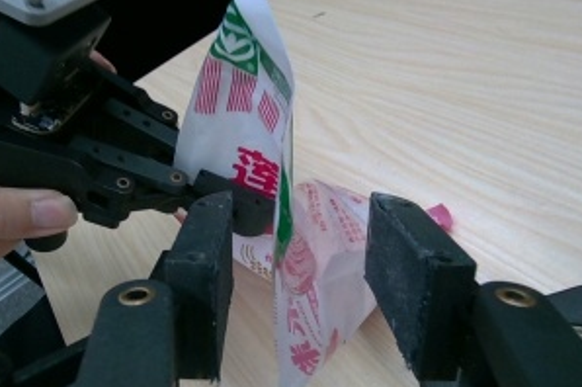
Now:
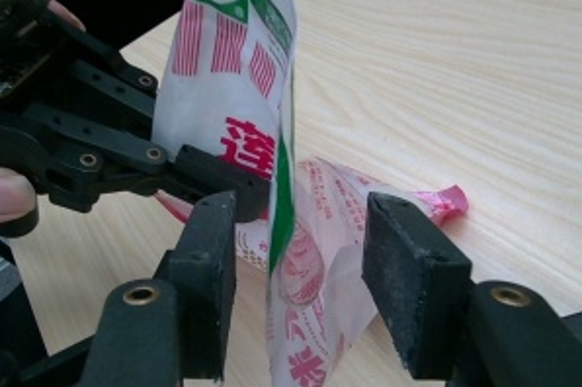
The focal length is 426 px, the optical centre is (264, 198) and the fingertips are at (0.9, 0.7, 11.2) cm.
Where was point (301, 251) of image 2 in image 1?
[300, 259]
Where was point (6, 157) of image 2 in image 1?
[55, 181]
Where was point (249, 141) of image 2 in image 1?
[256, 167]
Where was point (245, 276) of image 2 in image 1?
[250, 285]
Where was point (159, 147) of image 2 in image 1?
[180, 172]
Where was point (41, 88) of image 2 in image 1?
[82, 123]
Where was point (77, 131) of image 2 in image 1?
[112, 159]
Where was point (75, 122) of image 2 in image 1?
[110, 151]
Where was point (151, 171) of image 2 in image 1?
[174, 192]
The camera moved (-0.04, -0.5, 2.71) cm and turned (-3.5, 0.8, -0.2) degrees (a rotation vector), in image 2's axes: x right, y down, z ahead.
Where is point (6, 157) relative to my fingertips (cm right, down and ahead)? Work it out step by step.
In image 1: (55, 181)
Lens distortion: small
With the camera's turn undone = (55, 181) rotated by (3.5, -0.8, 0.2) degrees = (47, 154)
Shift in x = 47 - 6 = 41 px
Pixels from centre = 47 - 264 = -217 px
Depth = (focal length * move right - pixels from centre * move ahead) / shift = (426 * (-0.04) - (-217) * 2.71) / 41 = (-17.04 - (-588.07)) / 41 = 571.03 / 41 = 13.9 cm
Right of the camera = (x - centre x) * depth / focal length = (6 - 264) * 13.9 / 426 = -8.4 cm
Down from the camera = (y - centre y) * depth / focal length = (157 - 198) * 13.9 / 426 = -1.3 cm
Offset = (right, down, depth) - fingertips = (-8.4, -1.3, 13.9) - (0.9, 0.7, 11.2) = (-9.3, -2.0, 2.7) cm
Between the fingers? no
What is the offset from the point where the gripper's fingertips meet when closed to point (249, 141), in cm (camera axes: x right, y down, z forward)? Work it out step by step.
In image 1: (256, 167)
Lens distortion: small
With the camera's turn undone = (256, 167) rotated by (3.5, -0.8, 0.2) degrees = (250, 141)
Shift in x = 250 - 249 = 1 px, too small to triangulate
Depth by eye ≈ 15.3 cm
Right of the camera = (x - centre x) * depth / focal length = (249 - 264) * 15.3 / 426 = -0.5 cm
Down from the camera = (y - centre y) * depth / focal length = (141 - 198) * 15.3 / 426 = -2.0 cm
Offset = (right, down, depth) - fingertips = (-0.5, -2.0, 15.3) - (0.9, 0.7, 11.2) = (-1.4, -2.7, 4.1) cm
Between the fingers? no
